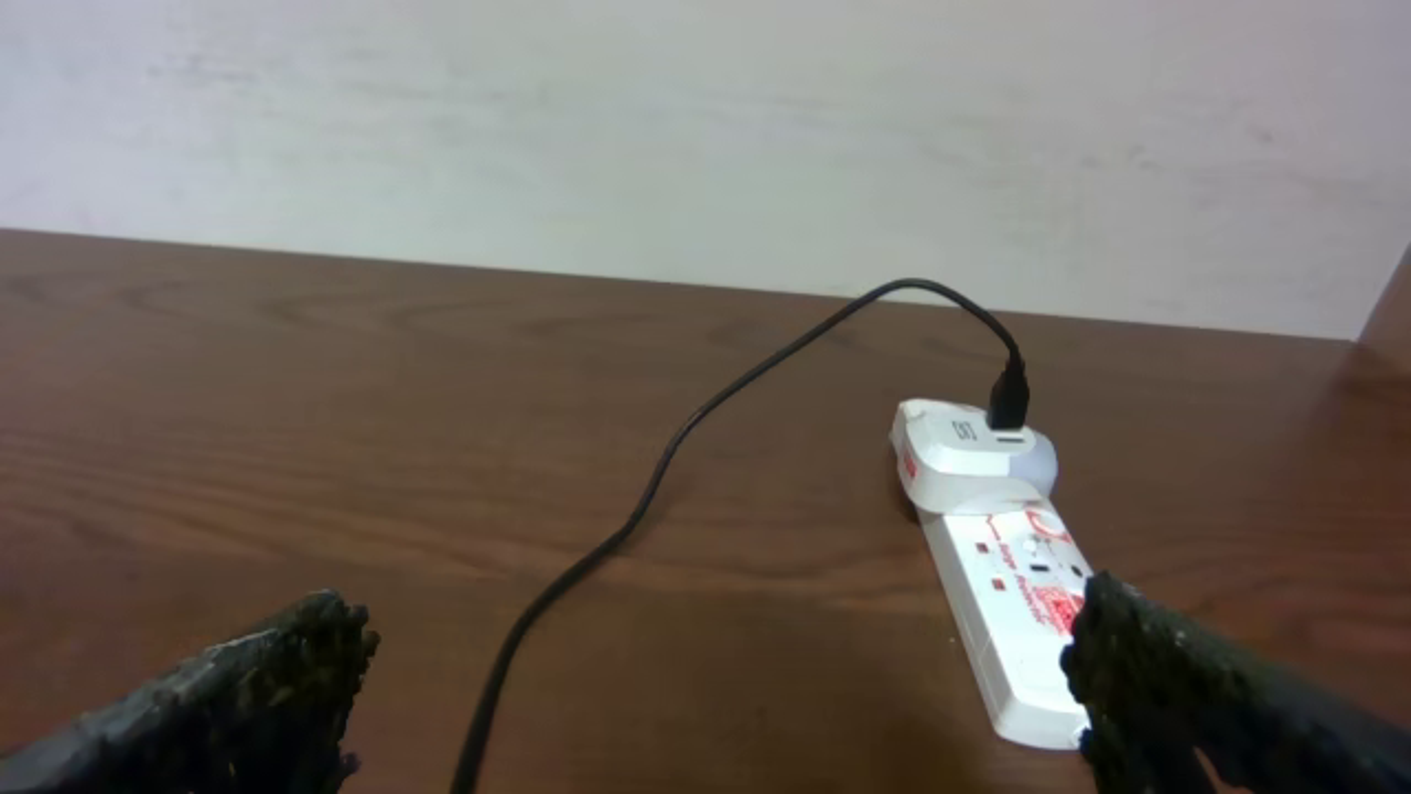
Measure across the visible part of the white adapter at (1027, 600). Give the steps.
Physical size ≈ 15.2 cm
Edge pixels: (954, 404), (1079, 736)
Apparent size = √((1079 - 954)² + (736 - 404)²) = 355 px
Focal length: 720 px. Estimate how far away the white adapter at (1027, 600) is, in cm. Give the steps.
Distance = focal length · physical size / apparent size = 720 · 15.2 / 355 = 30.8 cm
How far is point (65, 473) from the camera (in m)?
0.36
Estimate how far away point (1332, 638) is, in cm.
32.2
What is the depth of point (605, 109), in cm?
55.2
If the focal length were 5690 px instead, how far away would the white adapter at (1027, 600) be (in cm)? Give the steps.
Distance = focal length · physical size / apparent size = 5690 · 15.2 / 355 = 243.6 cm
